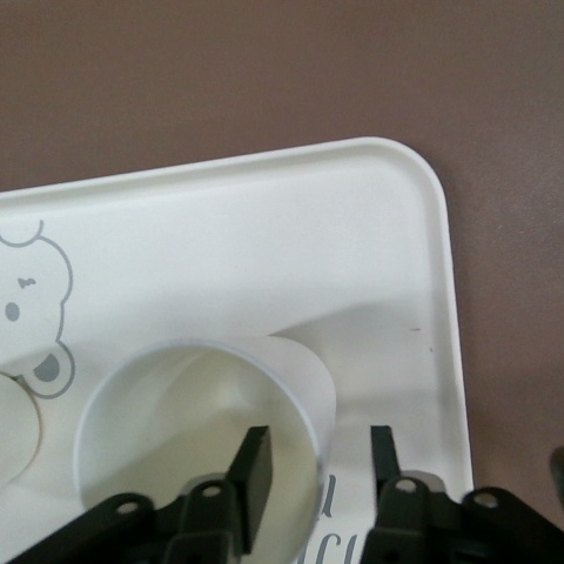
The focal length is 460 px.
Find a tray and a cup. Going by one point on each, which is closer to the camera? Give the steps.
Tray: pixel (315, 246), depth ≈ 20.7 cm
Cup: pixel (166, 422), depth ≈ 17.9 cm
Comparison: 17.9 < 20.7
Closer: cup
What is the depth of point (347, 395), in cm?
20.8
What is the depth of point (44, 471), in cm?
23.2
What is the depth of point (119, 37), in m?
0.220
